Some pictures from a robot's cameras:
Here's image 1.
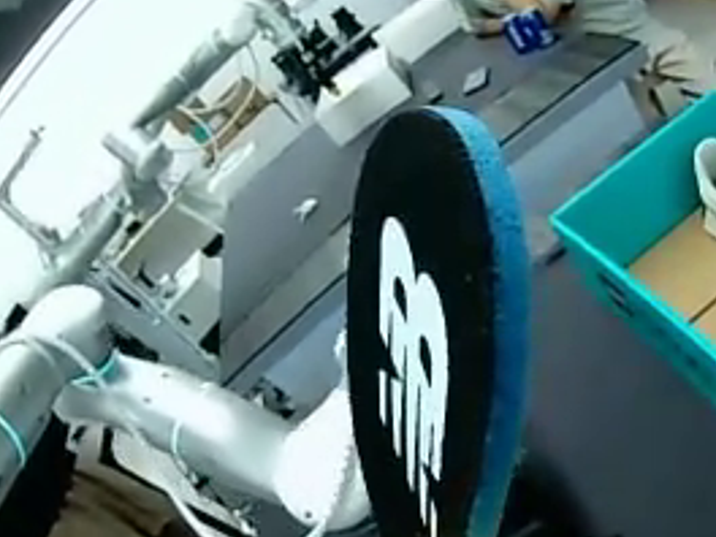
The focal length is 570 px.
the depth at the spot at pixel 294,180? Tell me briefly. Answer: Around 6.7 ft.
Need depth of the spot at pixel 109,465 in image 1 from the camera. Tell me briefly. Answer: 5.5 ft or so.
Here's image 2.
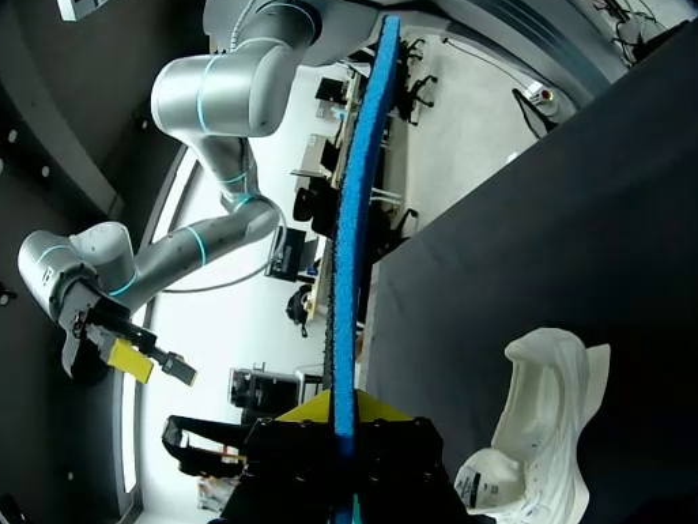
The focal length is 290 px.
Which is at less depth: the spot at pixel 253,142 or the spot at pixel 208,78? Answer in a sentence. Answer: That would be the spot at pixel 208,78.
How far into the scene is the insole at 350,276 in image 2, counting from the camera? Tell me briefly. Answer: Depth: 0.3 ft.
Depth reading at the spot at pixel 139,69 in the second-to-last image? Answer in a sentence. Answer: I'd estimate 13.7 ft.
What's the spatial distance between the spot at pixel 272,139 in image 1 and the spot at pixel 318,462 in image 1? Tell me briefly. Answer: About 13.3 ft.
